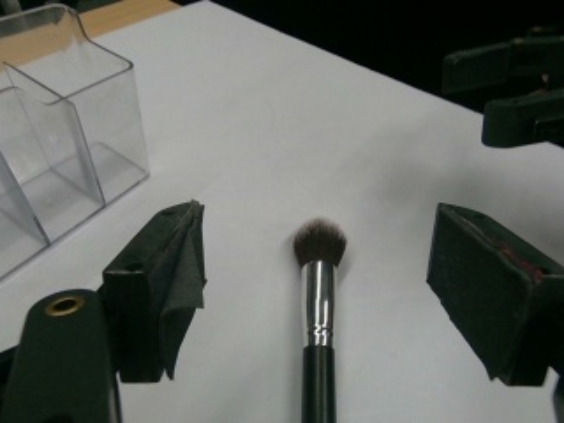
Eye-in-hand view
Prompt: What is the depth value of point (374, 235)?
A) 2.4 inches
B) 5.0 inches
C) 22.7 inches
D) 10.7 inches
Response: D)

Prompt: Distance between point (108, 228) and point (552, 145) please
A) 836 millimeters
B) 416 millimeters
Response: B)

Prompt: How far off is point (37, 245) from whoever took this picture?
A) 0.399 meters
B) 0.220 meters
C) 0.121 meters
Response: B)

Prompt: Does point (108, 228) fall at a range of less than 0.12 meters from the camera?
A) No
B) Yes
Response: A)

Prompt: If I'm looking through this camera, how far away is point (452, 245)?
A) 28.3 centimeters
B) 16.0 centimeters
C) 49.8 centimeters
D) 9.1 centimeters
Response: D)

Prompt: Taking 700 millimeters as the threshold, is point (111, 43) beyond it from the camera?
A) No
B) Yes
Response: A)

